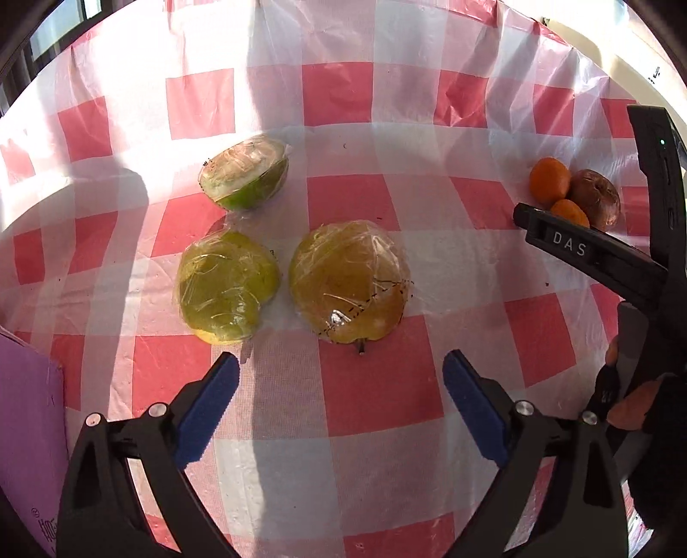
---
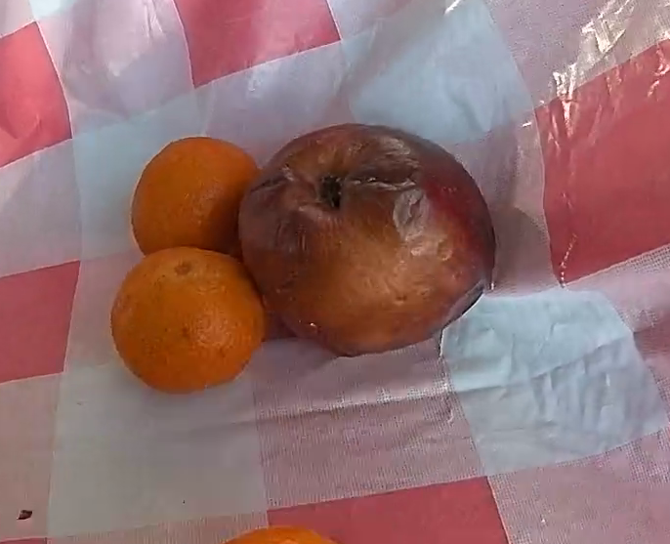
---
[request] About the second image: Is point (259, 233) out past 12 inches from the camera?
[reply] No.
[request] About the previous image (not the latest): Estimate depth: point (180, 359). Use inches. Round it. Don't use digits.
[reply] Five inches.
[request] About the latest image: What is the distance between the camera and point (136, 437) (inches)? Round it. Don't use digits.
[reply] Six inches.
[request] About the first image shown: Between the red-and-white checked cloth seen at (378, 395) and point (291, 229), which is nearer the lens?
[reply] The red-and-white checked cloth seen at (378, 395).
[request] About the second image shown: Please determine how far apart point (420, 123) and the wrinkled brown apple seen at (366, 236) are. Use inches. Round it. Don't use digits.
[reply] Three inches.
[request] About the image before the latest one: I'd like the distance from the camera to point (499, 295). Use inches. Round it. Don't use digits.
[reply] Six inches.
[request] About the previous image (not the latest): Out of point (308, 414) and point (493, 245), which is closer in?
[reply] Point (308, 414).
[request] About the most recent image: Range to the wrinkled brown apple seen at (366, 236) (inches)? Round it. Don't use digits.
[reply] Five inches.
